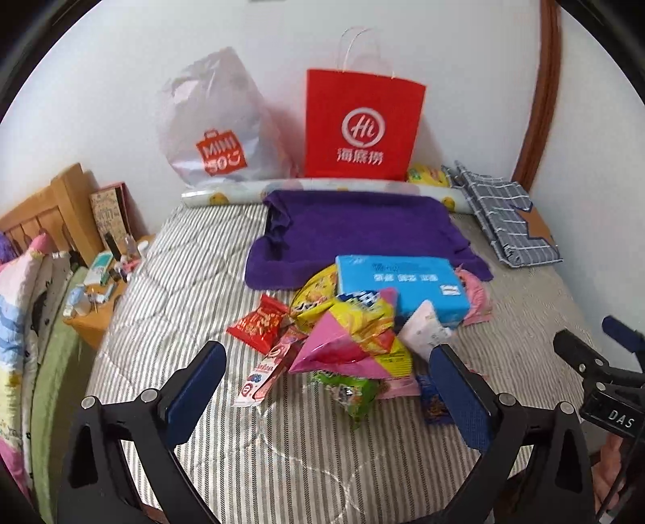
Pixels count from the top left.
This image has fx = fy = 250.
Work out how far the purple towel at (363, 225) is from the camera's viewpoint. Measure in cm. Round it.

The camera is 44 cm from the purple towel at (363, 225).

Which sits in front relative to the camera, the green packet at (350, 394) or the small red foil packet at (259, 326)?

It's the green packet.

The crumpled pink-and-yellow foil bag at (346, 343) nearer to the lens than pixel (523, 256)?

Yes

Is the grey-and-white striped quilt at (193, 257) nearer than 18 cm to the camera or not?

No

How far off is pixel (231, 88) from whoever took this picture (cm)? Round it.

Pixel (231, 88) sits about 31 cm away.

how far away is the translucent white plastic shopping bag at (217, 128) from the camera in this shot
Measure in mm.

Maybe 365 mm.

